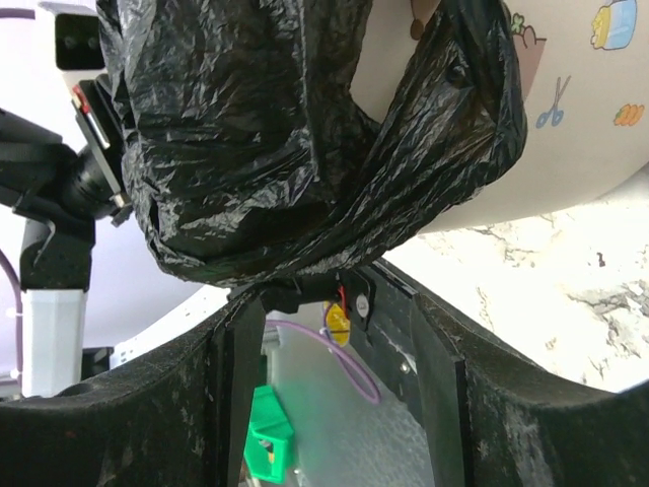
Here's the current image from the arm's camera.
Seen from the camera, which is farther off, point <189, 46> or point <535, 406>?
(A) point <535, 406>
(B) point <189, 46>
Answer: (B) point <189, 46>
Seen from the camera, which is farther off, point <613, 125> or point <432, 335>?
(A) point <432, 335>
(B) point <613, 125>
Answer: (B) point <613, 125>
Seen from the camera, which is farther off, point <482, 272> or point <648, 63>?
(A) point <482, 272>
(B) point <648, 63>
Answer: (A) point <482, 272>
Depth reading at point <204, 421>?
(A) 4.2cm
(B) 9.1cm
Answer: (B) 9.1cm
